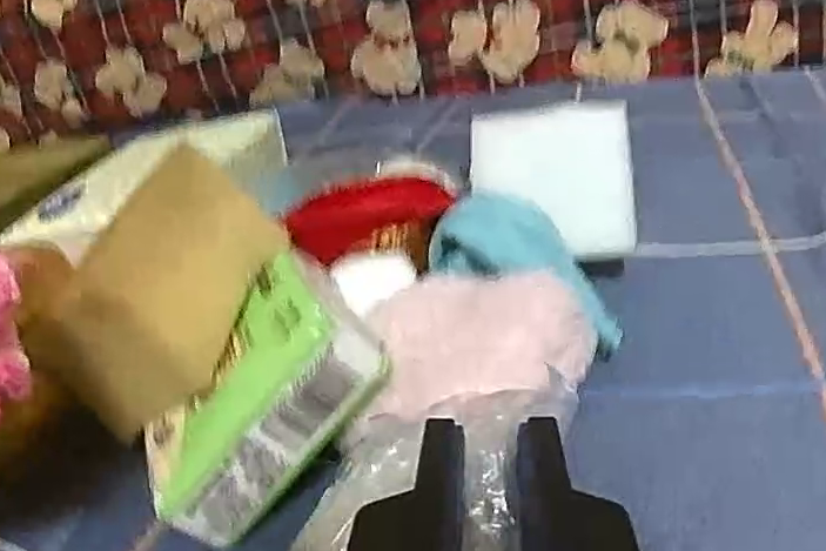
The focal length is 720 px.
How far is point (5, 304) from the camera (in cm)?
12.2
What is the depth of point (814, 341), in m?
0.213
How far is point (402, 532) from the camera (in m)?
0.088
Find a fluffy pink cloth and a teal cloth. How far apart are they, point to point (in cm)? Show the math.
Fluffy pink cloth: at (516, 333), depth ≈ 18.1 cm
Teal cloth: at (489, 236), depth ≈ 23.0 cm
Difference in the image plane ≈ 2.6 cm
Depth difference = 23.0 − 18.1 = 4.9 cm
Distance = √(difference in the image plane² + depth difference²) = √(2.6² + 4.9²) = 5.5 cm
